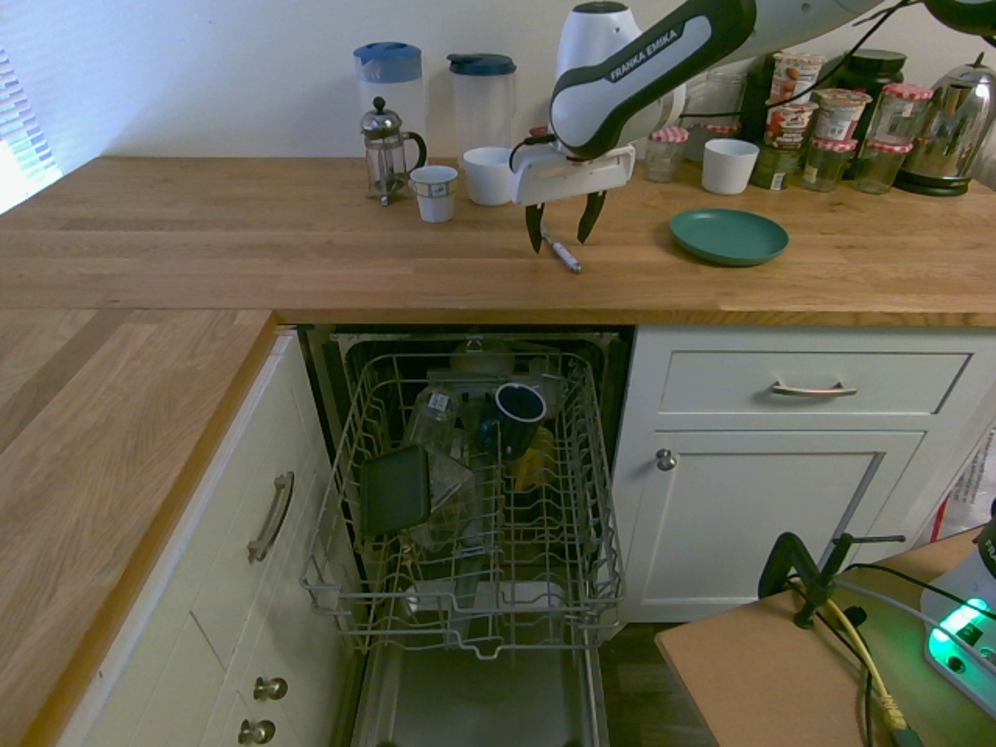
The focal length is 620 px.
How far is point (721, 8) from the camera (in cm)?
55.0
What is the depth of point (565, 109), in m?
0.691
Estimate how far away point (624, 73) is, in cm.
63.3
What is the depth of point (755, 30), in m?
0.554
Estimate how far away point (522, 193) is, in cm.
87.2
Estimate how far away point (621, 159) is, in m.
0.906
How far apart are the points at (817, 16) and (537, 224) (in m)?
0.460
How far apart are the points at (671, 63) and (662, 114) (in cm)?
13.2
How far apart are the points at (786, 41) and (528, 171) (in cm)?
36.0
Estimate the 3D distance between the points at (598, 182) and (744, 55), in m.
0.346
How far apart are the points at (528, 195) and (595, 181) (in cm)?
11.1
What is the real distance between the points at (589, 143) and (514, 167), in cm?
17.7
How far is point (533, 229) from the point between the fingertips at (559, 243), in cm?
6.8
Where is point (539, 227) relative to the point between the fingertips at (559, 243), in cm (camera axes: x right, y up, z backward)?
-3.7, 1.1, 5.8
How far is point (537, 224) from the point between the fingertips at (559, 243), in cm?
7.6
